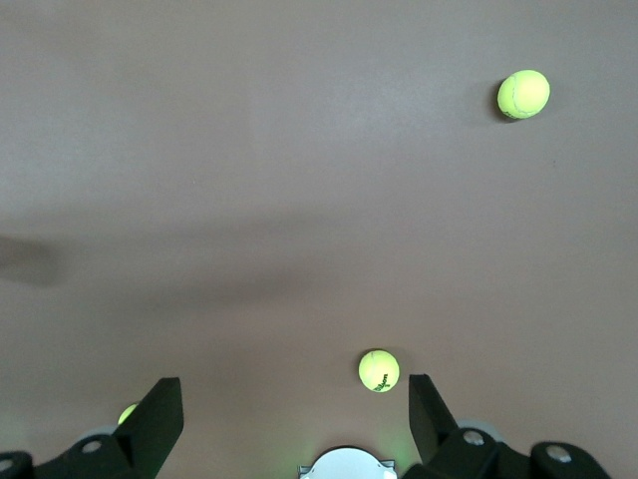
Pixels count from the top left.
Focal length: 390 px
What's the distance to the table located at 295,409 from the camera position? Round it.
Roughly 72 centimetres.
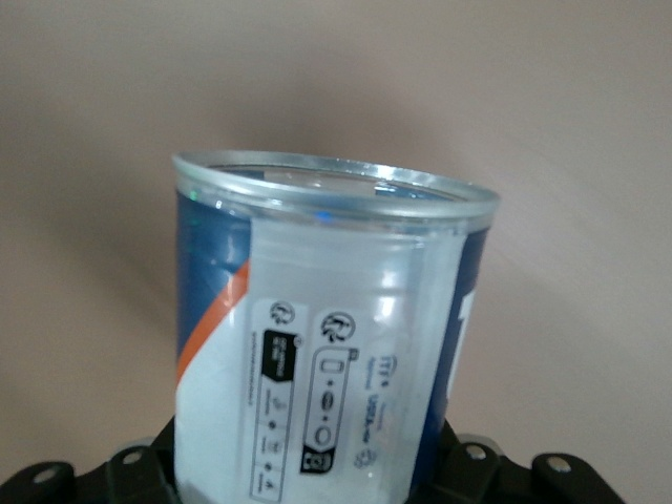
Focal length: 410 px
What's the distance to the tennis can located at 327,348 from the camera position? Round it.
Roughly 9 centimetres.
